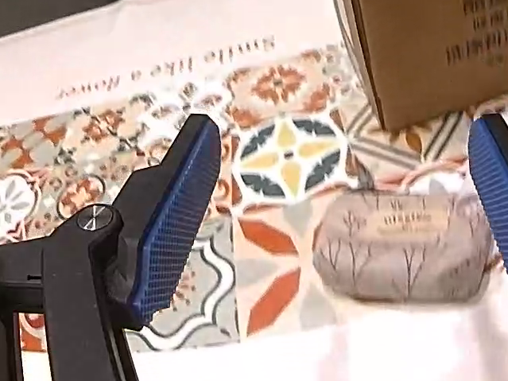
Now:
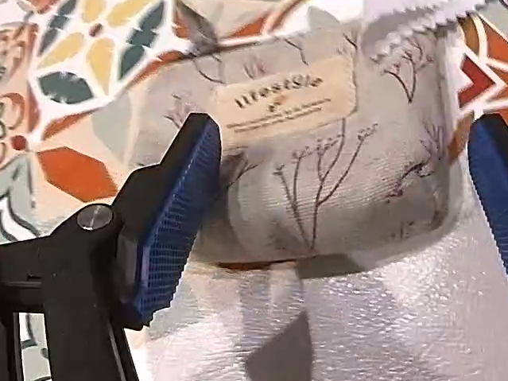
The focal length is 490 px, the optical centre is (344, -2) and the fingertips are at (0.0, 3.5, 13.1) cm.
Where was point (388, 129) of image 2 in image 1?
[458, 245]
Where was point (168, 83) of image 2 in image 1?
[342, 202]
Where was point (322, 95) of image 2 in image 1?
[430, 224]
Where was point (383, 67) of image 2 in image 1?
[464, 218]
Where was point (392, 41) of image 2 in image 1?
[472, 207]
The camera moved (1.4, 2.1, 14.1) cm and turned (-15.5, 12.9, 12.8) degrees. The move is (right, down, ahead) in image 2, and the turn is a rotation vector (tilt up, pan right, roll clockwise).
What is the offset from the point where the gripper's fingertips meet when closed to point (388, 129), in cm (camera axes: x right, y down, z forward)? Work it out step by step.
Match in image 1: (458, 245)
Lens distortion: too large to triangulate
Estimated depth ≈ 11.1 cm
Right of the camera = (x - centre x) × depth / focal length = (388 - 344) × 11.1 / 490 = 1.0 cm
Down from the camera = (y - centre y) × depth / focal length = (129 - (-2)) × 11.1 / 490 = 3.0 cm
From the fingertips = (right, down, depth) - fingertips = (1.0, 3.0, 11.1) - (0.0, 3.5, 13.1) = (1.0, -0.5, -2.0) cm
Would the fingertips close on that exact spot? yes
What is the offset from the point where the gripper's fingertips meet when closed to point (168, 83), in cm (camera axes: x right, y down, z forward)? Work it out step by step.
Match in image 1: (342, 202)
Lens distortion: too large to triangulate
Estimated depth ≈ 16.1 cm
Right of the camera ≈ -6.1 cm
Down from the camera ≈ 3.0 cm
From the fingertips = (right, down, depth) - fingertips = (-6.1, 3.0, 16.1) - (0.0, 3.5, 13.1) = (-6.1, -0.5, 3.0) cm
Would the fingertips close on that exact spot? no
